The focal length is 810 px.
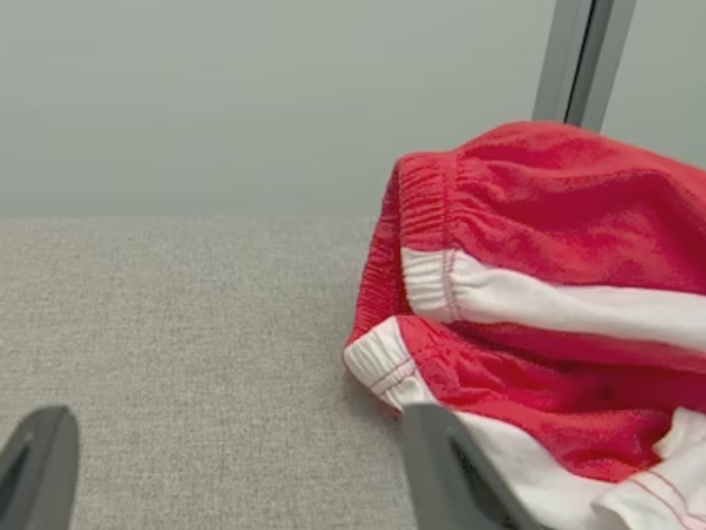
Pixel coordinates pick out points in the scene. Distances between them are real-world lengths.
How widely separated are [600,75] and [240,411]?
1.874 ft

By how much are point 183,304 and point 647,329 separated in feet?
0.568

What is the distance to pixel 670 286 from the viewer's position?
24.0 cm

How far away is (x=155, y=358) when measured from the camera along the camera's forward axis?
0.934 ft

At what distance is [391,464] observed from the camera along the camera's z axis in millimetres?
243

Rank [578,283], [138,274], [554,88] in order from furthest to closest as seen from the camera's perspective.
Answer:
[554,88]
[138,274]
[578,283]

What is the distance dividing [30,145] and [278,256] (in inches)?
15.31

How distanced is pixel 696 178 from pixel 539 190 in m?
0.043

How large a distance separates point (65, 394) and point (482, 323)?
0.137m

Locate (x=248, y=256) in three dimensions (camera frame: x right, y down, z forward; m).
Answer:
(-0.048, -0.004, 0.373)

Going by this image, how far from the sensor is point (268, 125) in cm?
69.7

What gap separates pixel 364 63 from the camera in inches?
27.02

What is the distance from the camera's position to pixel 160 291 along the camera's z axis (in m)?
0.333

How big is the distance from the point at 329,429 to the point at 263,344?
54mm

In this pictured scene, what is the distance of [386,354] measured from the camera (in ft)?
0.793

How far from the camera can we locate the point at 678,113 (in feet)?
2.501

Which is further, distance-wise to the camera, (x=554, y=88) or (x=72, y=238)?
(x=554, y=88)

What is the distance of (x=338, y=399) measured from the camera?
26.8cm

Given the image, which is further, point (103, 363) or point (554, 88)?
point (554, 88)

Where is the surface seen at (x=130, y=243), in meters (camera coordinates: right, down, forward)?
(-0.106, -0.011, 0.385)

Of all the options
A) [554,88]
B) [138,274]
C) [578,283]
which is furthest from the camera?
[554,88]

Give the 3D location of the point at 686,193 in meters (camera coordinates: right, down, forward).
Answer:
(0.090, -0.019, 0.237)
